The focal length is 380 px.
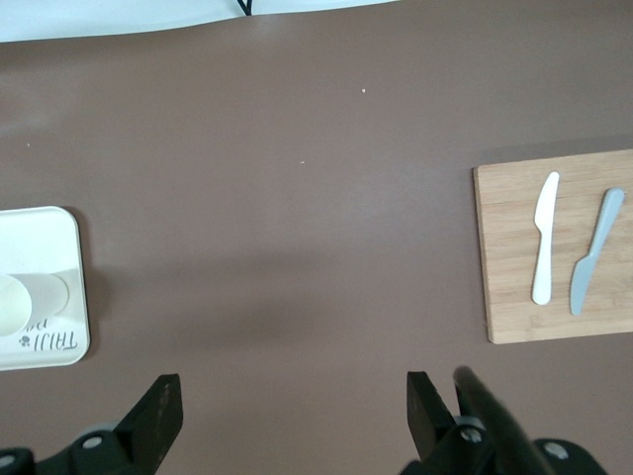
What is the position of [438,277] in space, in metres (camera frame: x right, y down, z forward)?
(0.164, 0.053, 0.523)

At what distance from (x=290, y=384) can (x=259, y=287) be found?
0.143 meters

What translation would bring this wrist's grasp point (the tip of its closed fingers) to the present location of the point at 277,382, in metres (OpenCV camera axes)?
(-0.047, 0.141, 0.370)

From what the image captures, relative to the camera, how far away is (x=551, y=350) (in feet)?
1.712

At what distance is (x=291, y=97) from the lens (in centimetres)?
51.8

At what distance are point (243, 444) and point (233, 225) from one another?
311 mm

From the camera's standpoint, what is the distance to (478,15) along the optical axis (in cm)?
50.8

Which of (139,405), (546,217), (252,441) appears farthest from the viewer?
(252,441)

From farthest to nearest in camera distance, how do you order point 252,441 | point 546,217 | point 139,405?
point 252,441 → point 546,217 → point 139,405

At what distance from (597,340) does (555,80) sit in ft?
1.175

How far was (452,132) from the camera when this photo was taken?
514 mm

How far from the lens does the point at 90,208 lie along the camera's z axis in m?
0.531

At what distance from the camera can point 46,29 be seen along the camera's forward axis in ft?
1.707

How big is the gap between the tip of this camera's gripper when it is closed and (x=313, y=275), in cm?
36.3

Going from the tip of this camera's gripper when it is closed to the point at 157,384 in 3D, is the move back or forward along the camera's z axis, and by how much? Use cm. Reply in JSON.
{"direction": "back", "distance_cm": 2.6}

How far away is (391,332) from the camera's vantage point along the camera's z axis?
1.730 ft

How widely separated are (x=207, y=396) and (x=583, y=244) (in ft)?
1.812

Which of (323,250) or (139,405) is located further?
(323,250)

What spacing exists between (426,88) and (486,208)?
0.179m

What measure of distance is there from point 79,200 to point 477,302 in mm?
569

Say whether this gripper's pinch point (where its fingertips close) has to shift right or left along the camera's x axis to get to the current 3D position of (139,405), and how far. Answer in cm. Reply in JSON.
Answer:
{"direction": "left", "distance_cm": 4.8}

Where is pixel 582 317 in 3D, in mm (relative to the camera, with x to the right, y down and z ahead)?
(352, 104, 506)

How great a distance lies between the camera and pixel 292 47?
51.6 centimetres

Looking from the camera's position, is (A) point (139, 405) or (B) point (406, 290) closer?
(A) point (139, 405)

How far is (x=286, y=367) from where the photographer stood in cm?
53.3

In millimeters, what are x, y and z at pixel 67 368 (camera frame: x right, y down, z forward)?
(-359, 185, 542)
